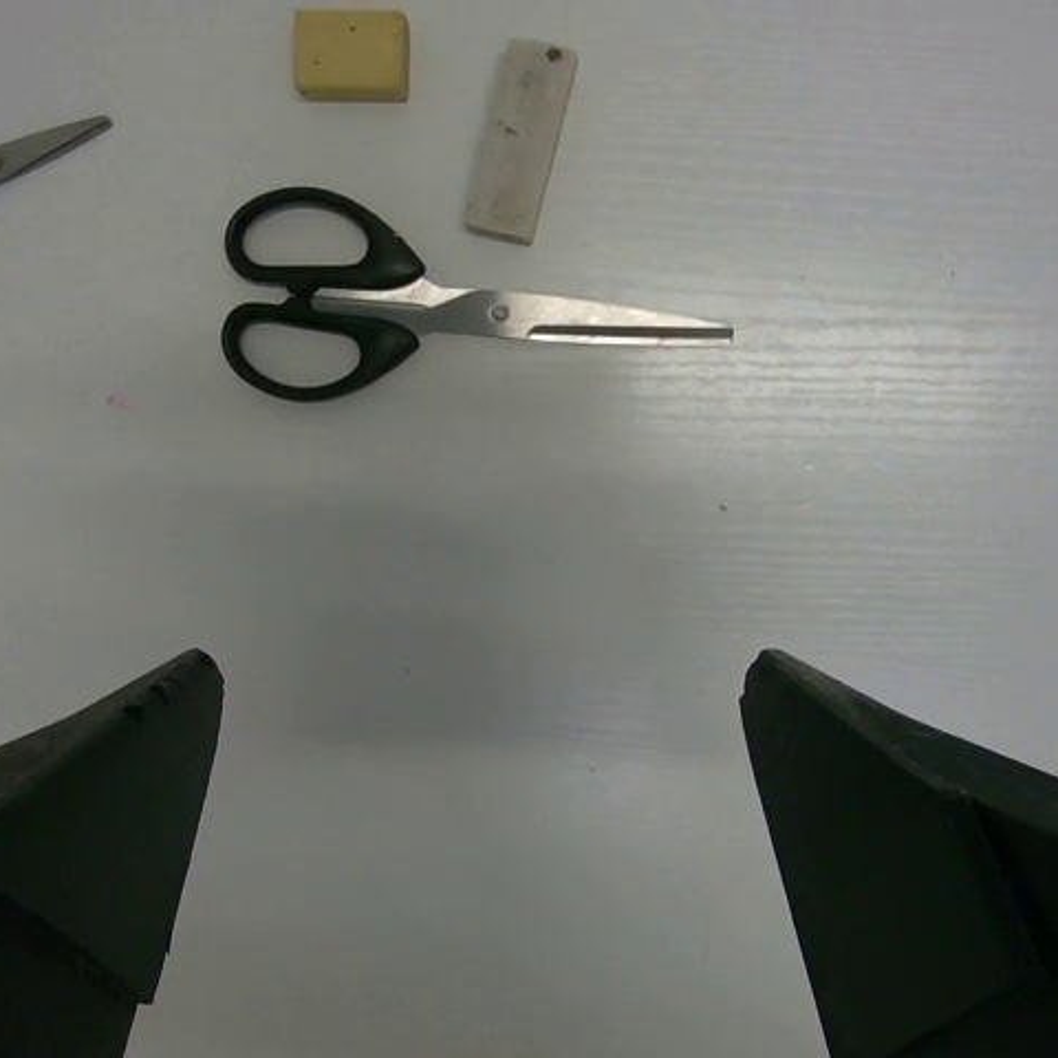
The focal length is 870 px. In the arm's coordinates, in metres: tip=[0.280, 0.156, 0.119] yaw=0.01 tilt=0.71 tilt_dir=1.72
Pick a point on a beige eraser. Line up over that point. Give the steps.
Beige eraser: at (351, 54)
Going straight down, the gripper lands at: (532, 548)
Offset right in the image ~ -0.052 m
Offset up in the image ~ 0.147 m
Image right, in the arm's axes = (cos(yaw), sin(yaw)) = (cos(0.01), sin(0.01)) = (1.000, 0.010)
Image up, in the arm's axes = (-sin(yaw), cos(yaw)) = (-0.010, 1.000)
Move = offset right * image right + offset up * image up = -0.052 * (1.000, 0.010) + 0.147 * (-0.010, 1.000) = (-0.053, 0.146) m
Target = tip + move = (0.280, 0.156) + (-0.053, 0.146) = (0.227, 0.302) m
Length of the move = sqrt((-0.053)**2 + 0.146**2) = 0.155 m
Already lined up (within 0.02 m)? 0.155 >= 0.02, so no
